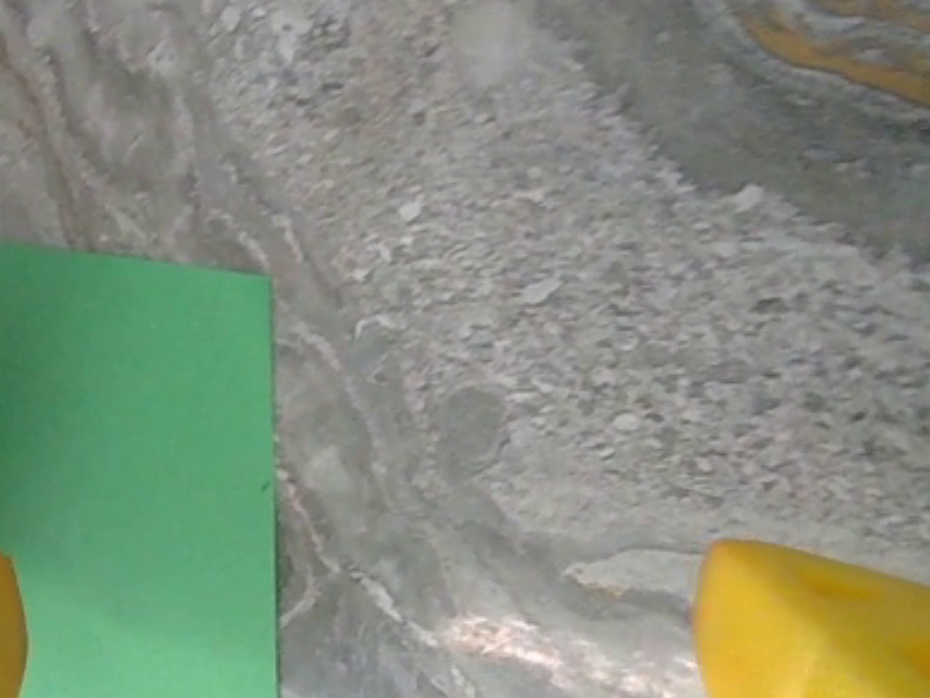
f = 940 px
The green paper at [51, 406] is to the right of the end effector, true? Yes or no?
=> No.
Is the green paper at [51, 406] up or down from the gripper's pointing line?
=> Down.
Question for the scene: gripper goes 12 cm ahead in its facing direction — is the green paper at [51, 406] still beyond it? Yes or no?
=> No.
